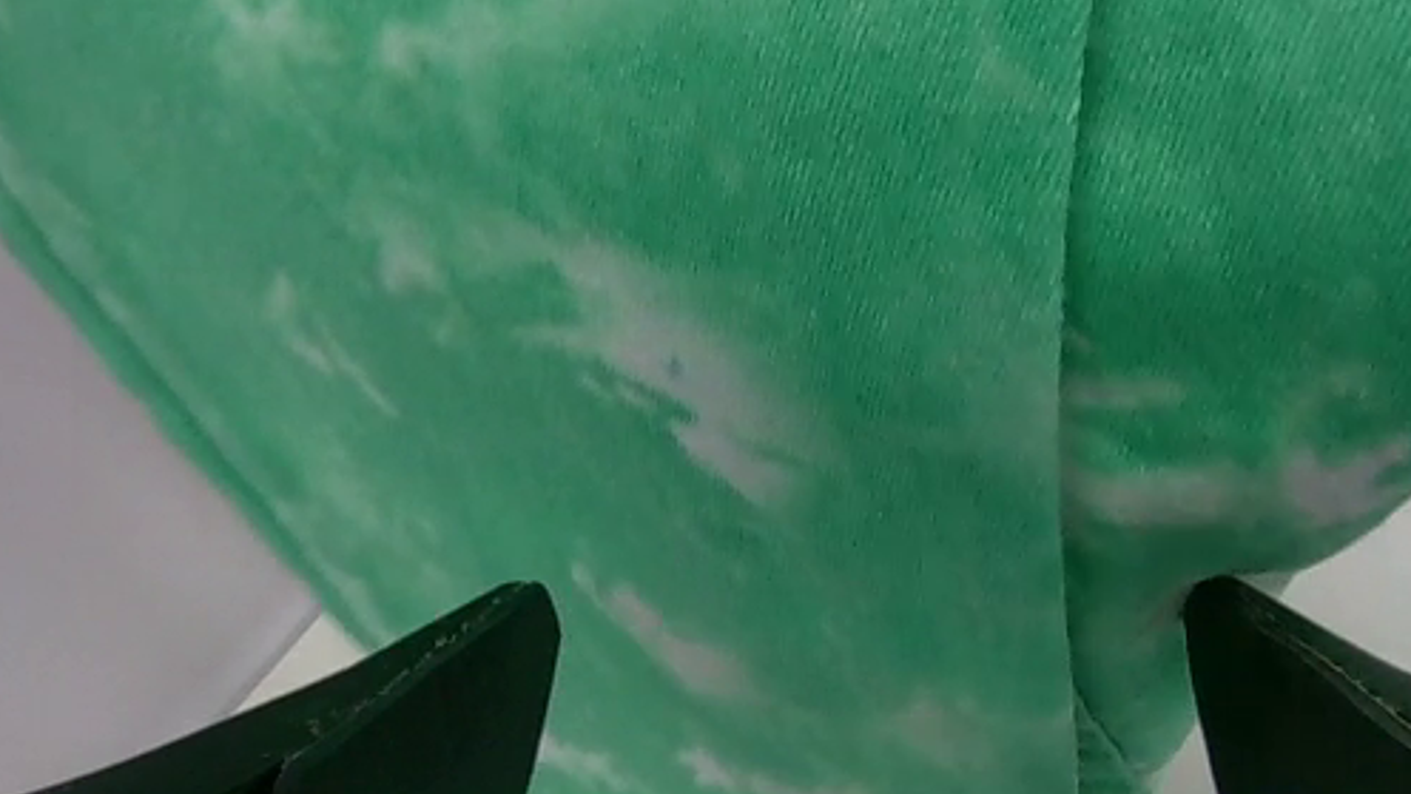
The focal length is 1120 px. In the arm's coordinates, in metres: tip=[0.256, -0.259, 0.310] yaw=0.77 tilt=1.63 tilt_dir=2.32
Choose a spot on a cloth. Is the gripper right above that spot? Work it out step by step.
Cloth: pixel (874, 231)
Spot straight below the gripper: (866, 611)
Gap right in the image ~ 0.020 m
Gap up in the image ~ 0.002 m
Image right, in the arm's axes = (cos(yaw), sin(yaw)) = (cos(0.77), sin(0.77)) = (0.718, 0.696)
Image up, in the arm's axes = (-sin(yaw), cos(yaw)) = (-0.696, 0.718)
Move = gap right * image right + gap up * image up = 0.020 * (0.718, 0.696) + 0.002 * (-0.696, 0.718) = (0.013, 0.015) m
Target = tip + move = (0.256, -0.259) + (0.013, 0.015) = (0.269, -0.244) m
Distance to move = sqrt(0.013**2 + 0.015**2) = 0.01985 m
Lined up (within 0.02 m)? 0.01985 < 0.02, so yes
